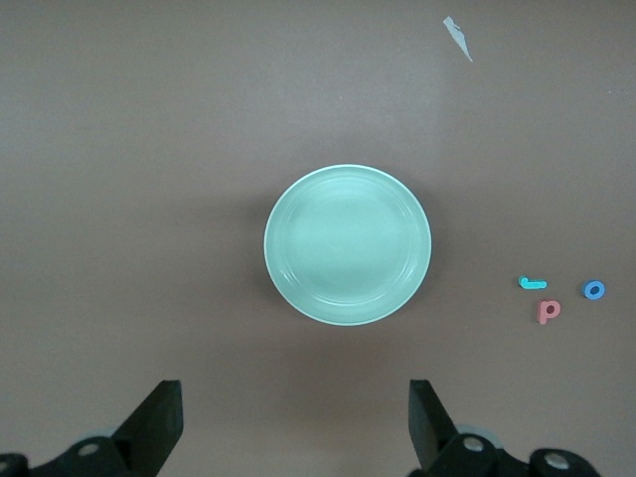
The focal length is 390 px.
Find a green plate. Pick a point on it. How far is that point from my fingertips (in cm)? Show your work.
Where the fingertips would meet: pixel (296, 388), depth ≈ 16.4 cm
Green plate: pixel (348, 233), depth ≈ 47.5 cm
Forward = object depth - fingertip depth = 47.5 - 16.4 = 31.1 cm
Right of the fingertips ≈ 4.4 cm
Down from the fingertips ≈ -7.4 cm
Total distance = √(forward² + right² + down²) = √(31.1² + 4.4² + (-7.4)²) = 32.3 cm
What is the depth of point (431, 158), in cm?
45.3
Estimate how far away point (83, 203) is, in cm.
47.9
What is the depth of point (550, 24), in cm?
41.4
